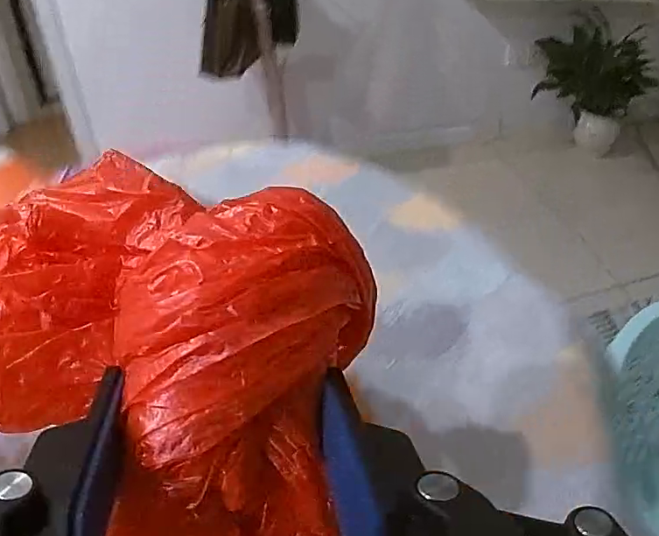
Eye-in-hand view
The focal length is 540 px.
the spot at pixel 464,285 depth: 0.9 ft.
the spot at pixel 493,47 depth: 6.0 ft.
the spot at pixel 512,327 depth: 0.8 ft.
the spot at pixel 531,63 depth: 6.1 ft.
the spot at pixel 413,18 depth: 5.6 ft.
